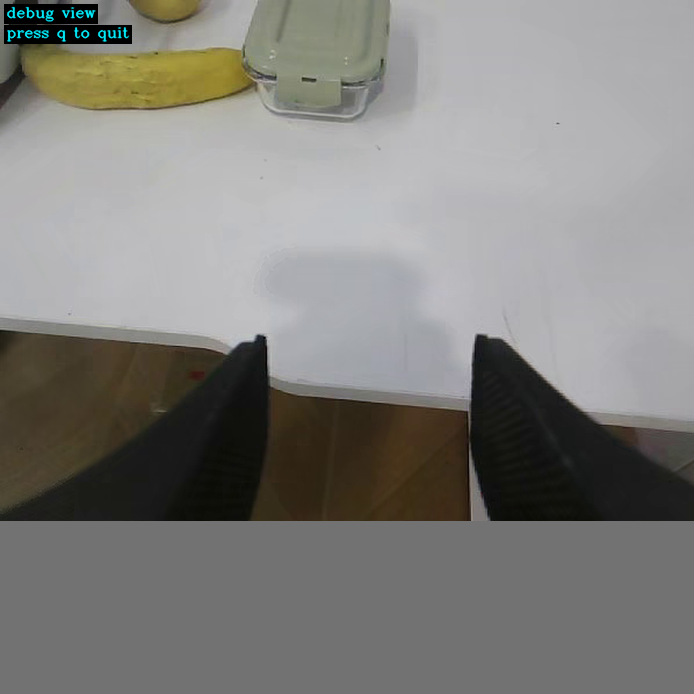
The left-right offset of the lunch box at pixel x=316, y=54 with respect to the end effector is 3.1cm to the left.
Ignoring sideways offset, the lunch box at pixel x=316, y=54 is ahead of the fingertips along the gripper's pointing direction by 34.1cm.
